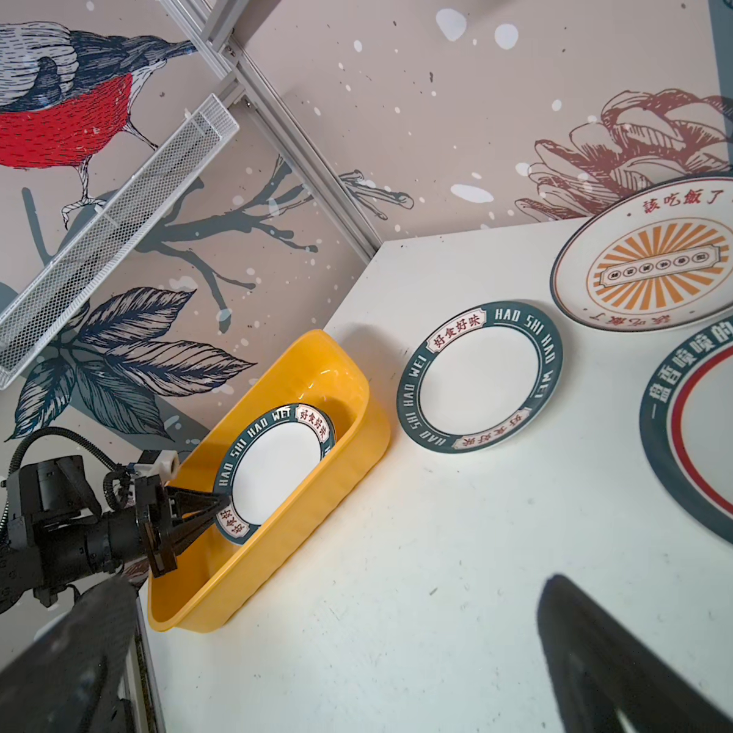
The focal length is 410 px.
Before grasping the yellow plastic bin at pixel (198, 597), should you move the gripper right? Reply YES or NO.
NO.

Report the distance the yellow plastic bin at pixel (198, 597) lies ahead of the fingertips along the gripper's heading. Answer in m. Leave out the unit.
0.218

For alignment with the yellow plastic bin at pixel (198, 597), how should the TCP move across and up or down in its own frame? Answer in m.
left: 0.140 / down: 0.310

